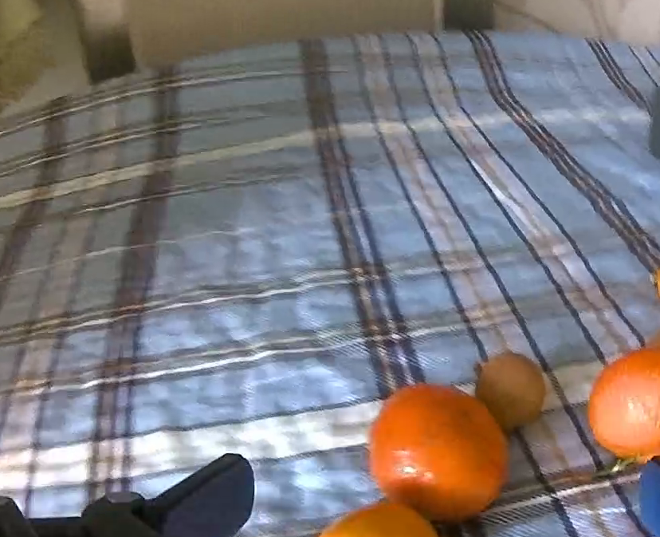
What's the distance to the surface at [111, 406] from the camera position?
a) 100.6 centimeters
b) 59.9 centimeters
c) 35.6 centimeters
d) 21.2 centimeters
d
I want to know how far the surface at [173, 511] is from the camera.
a) 5.7 centimeters
b) 10.5 centimeters
c) 19.4 centimeters
b
Depth comparison between the surface at [46, 294] and the surface at [375, 345]: which is farther?
a) the surface at [375, 345]
b) the surface at [46, 294]
b
